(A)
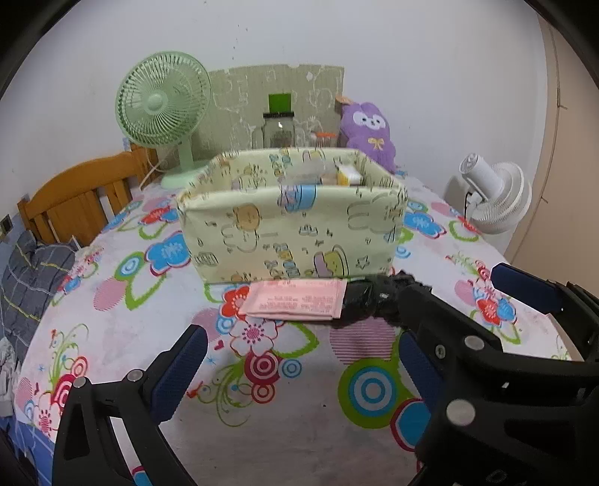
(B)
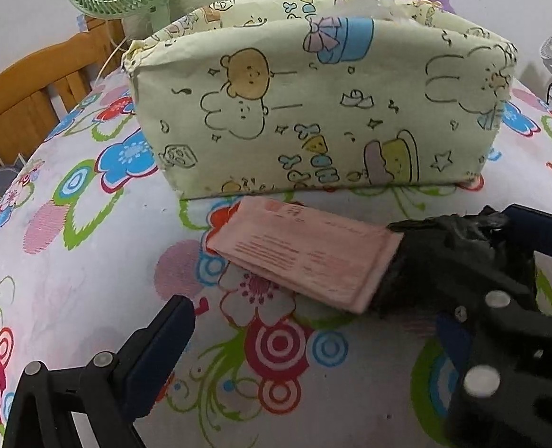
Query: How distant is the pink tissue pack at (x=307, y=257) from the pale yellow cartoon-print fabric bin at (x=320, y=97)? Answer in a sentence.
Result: They're about 71 millimeters apart.
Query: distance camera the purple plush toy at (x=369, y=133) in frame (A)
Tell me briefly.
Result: 491 millimeters, roughly.
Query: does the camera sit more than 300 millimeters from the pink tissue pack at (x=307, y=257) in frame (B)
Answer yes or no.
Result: No
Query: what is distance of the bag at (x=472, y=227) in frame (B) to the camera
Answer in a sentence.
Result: It's roughly 106 millimeters from the lens.
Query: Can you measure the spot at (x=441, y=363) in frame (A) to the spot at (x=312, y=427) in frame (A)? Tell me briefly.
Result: ~108 millimeters
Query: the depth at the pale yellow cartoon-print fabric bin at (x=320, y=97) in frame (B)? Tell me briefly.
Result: Estimated at 121 millimeters.
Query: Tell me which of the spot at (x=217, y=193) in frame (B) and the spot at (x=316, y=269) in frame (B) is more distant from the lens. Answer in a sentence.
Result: The farther one is the spot at (x=217, y=193) in frame (B).
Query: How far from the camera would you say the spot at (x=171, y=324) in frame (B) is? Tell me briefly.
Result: Estimated at 93 millimeters.
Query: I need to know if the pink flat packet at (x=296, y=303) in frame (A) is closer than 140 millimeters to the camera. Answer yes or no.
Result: No
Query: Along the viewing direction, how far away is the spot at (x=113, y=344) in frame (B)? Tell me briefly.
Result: About 125 millimeters.
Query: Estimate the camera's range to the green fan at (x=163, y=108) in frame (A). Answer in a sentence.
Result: It's about 308 millimeters away.
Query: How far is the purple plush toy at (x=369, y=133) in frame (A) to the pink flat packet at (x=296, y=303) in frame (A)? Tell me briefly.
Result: ~497 millimeters
